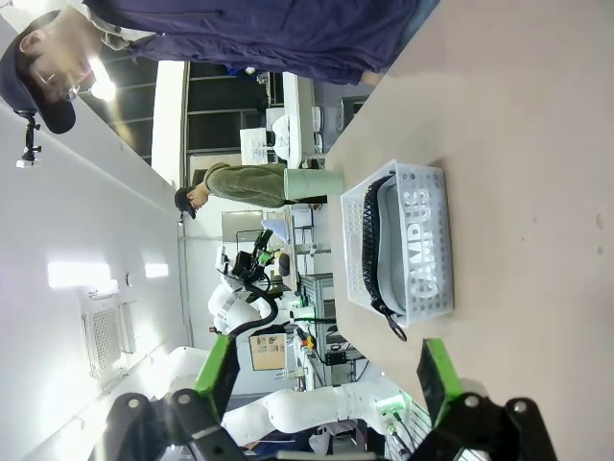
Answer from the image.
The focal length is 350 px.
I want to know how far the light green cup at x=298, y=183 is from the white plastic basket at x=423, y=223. The light green cup at x=298, y=183 and the white plastic basket at x=423, y=223 sit about 52.6 cm from each other.
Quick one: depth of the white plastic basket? Measured from the camera, the white plastic basket is 43.3 cm away.
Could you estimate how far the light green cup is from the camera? The camera's distance to the light green cup comes out to 91.4 cm.
